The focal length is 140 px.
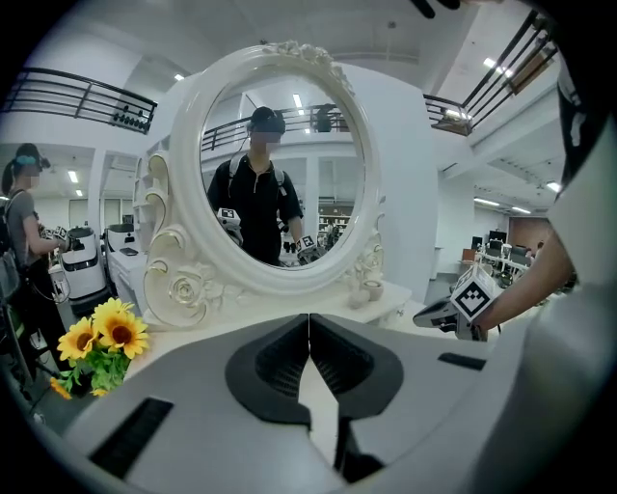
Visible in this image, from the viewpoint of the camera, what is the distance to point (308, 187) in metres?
2.756

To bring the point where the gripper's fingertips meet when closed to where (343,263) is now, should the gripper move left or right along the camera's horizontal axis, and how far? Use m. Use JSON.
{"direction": "right", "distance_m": 0.091}

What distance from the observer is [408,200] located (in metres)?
0.658

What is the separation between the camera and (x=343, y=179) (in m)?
2.631

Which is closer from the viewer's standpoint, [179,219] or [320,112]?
[179,219]

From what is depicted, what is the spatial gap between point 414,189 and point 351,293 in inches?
26.50

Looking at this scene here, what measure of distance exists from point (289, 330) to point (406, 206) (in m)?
0.826

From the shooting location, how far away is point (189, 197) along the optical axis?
7.44 inches

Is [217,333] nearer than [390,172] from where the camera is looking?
Yes

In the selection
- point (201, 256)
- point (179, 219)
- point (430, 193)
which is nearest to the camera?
point (179, 219)

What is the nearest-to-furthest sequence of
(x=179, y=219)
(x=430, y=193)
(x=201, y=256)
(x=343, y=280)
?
(x=179, y=219)
(x=201, y=256)
(x=343, y=280)
(x=430, y=193)

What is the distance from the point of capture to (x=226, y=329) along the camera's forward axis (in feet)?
0.833

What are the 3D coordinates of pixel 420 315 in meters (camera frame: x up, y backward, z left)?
(-0.167, -0.270, -0.265)

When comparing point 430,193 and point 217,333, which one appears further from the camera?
point 430,193

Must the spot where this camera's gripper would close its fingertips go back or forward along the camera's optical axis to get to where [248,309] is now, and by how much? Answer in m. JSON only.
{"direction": "forward", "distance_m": 0.174}

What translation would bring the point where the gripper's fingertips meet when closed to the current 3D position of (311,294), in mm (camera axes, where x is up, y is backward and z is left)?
(-72, -244, -2)

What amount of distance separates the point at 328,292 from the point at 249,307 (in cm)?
20.9

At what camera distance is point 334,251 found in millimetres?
413

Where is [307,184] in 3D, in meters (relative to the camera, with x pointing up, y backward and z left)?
(1.193, -2.751, 0.013)

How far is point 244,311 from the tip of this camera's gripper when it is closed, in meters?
0.238

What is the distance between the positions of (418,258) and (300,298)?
722 mm

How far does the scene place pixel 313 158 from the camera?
2.639 meters

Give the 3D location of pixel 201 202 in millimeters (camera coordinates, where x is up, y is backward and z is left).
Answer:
(70, -202, 174)

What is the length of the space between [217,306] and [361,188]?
50.8 centimetres

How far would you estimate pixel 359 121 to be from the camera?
14.82 inches

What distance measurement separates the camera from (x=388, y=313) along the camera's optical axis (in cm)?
37.2

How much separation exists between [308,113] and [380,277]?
3577mm
